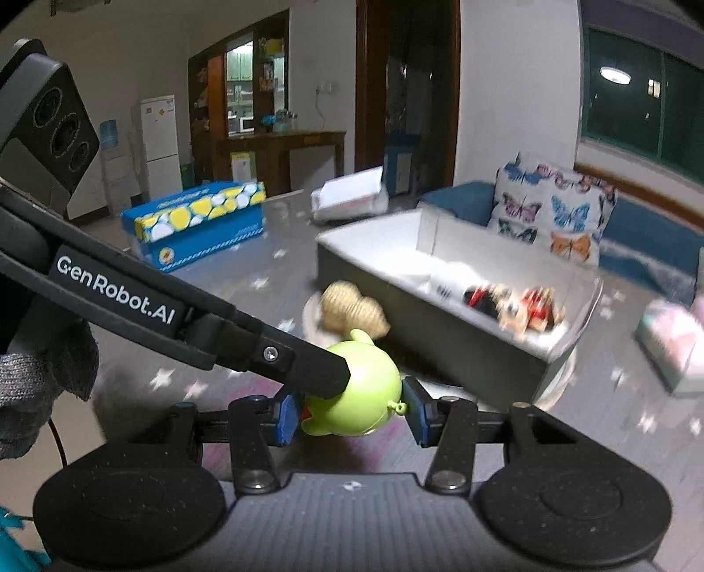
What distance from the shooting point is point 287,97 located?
2.659 metres

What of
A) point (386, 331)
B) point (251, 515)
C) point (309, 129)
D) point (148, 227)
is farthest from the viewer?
point (309, 129)

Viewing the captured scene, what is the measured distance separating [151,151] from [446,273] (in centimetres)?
443.2

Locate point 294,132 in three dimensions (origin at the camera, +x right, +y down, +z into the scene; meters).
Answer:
(-0.472, -1.391, 2.365)

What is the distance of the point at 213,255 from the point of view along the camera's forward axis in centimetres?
51.1

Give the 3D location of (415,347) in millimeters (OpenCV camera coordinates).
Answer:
(59, 41, 302)

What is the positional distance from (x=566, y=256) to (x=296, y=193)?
124.8cm

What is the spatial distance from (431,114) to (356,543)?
4.151m

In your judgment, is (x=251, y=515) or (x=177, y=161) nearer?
(x=251, y=515)

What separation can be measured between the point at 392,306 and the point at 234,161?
4361 mm

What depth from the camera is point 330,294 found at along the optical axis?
1.069ft

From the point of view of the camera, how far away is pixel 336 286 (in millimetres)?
330

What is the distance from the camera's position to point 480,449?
214mm

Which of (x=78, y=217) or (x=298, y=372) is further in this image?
(x=78, y=217)

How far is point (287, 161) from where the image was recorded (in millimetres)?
2874

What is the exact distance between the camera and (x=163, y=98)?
310.7 cm

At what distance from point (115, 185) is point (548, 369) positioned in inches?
196.05

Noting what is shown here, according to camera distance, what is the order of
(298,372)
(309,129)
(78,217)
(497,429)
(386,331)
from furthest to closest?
(78,217)
(309,129)
(386,331)
(298,372)
(497,429)

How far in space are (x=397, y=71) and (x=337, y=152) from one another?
1728 mm

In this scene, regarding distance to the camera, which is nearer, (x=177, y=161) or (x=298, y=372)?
(x=298, y=372)

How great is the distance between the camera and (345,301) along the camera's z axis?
318 mm

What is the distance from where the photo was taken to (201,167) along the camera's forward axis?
12.832 ft

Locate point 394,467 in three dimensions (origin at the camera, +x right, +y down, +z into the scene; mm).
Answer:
(29, 114, 208)
